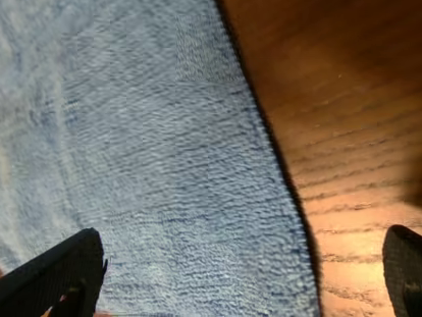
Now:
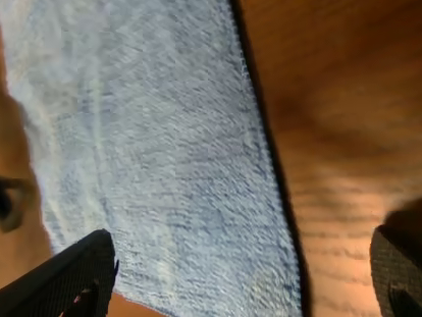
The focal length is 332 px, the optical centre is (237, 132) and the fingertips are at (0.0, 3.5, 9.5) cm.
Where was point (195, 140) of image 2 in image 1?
[183, 131]
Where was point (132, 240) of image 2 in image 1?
[114, 251]
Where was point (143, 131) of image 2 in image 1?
[120, 134]
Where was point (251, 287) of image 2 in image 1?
[258, 261]
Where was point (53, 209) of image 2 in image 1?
[6, 242]
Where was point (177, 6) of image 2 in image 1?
[153, 1]
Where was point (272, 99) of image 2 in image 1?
[260, 78]
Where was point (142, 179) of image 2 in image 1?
[123, 184]
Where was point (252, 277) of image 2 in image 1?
[258, 252]
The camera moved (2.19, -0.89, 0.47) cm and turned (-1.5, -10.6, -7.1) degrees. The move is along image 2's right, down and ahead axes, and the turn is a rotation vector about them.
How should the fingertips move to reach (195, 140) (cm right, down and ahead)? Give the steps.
Match in image 1: (183, 131)
Lens distortion: small
Without the rotation = (183, 131) rotated by (1.5, 10.6, 7.1) degrees = (246, 120)
Parallax in x = 246 - 195 = 51 px
Pixels from centre = 246 - 237 = 9 px
Depth = (focal length * move right - pixels from centre * move ahead) / parallax = (332 * 2.19 - 9 * 0.47) / 51 = (727.08 - 4.23) / 51 = 722.85 / 51 = 14.2 cm
Right of the camera = (x - centre x) * depth / focal length = (195 - 237) * 14.2 / 332 = -1.8 cm
Down from the camera = (y - centre y) * depth / focal length = (140 - 132) * 14.2 / 332 = 0.3 cm
From the fingertips = (right, down, depth) - fingertips = (-1.8, 0.3, 14.2) - (0.0, 3.5, 9.5) = (-1.8, -3.2, 4.7) cm
If I closed now, would that point be between the fingertips? no
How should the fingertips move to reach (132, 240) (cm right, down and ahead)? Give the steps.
Match in image 1: (114, 251)
Lens distortion: small
Without the rotation = (114, 251) rotated by (1.5, 10.6, 7.1) degrees = (168, 224)
Parallax in x = 168 - 132 = 36 px
Pixels from centre = 168 - 237 = -69 px
Depth = (focal length * move right - pixels from centre * move ahead) / parallax = (332 * 2.19 - (-69) * 0.47) / 36 = (727.08 - (-32.43)) / 36 = 759.51 / 36 = 21.1 cm
Right of the camera = (x - centre x) * depth / focal length = (132 - 237) * 21.1 / 332 = -6.7 cm
Down from the camera = (y - centre y) * depth / focal length = (240 - 132) * 21.1 / 332 = 6.9 cm
From the fingertips = (right, down, depth) - fingertips = (-6.7, 6.9, 21.1) - (0.0, 3.5, 9.5) = (-6.7, 3.4, 11.6) cm
If I closed now, would that point be between the fingertips? no
